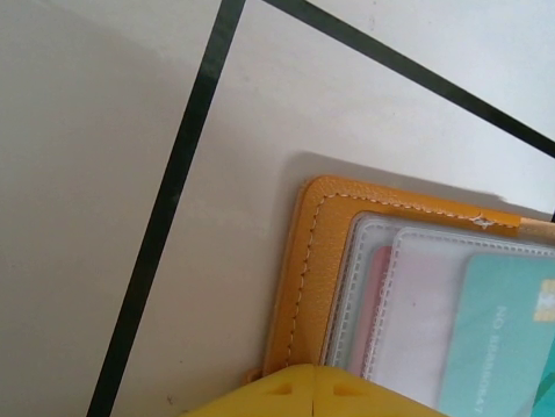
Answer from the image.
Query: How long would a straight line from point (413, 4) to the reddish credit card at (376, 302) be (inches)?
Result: 2.5
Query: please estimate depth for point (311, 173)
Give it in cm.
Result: 9.3
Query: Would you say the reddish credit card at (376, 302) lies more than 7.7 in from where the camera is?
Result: No
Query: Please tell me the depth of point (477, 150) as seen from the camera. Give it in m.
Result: 0.107
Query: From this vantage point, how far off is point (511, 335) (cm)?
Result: 10.7
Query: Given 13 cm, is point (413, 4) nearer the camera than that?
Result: Yes
